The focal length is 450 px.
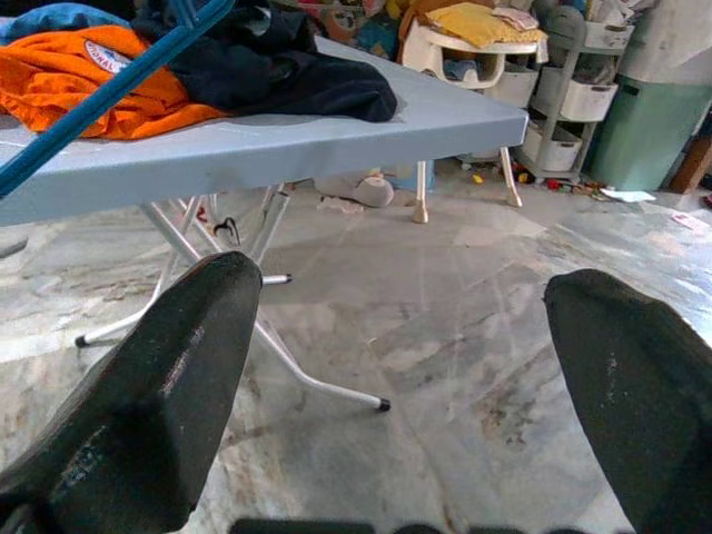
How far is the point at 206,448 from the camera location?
0.246 ft

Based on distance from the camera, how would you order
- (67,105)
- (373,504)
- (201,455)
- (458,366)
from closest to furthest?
(201,455) → (67,105) → (373,504) → (458,366)

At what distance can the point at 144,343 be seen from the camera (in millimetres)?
63

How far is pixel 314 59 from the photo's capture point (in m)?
0.547

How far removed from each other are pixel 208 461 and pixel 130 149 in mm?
402

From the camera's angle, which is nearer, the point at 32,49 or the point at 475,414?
the point at 32,49

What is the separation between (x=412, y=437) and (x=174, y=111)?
2.776 feet

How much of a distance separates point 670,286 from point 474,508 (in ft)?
3.953

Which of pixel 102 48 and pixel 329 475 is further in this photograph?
pixel 329 475

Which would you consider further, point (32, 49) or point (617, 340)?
point (32, 49)

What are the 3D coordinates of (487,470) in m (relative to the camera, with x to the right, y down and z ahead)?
(0.289, 0.445, 0.970)

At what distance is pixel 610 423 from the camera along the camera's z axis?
0.078 m

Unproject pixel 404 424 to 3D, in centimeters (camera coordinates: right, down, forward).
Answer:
(11.9, 37.6, 105.2)

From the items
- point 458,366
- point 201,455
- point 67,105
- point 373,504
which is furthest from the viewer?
point 458,366

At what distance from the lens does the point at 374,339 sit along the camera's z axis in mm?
1267

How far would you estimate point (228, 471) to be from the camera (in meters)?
0.939

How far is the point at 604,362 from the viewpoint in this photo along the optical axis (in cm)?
7.9

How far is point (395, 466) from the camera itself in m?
0.966

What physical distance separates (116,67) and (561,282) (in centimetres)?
49.1

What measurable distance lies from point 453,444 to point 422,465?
0.304ft

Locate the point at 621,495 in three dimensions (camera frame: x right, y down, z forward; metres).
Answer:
(0.045, 0.039, 0.075)

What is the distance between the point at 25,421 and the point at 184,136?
0.930 metres

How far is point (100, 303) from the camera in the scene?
1.350m
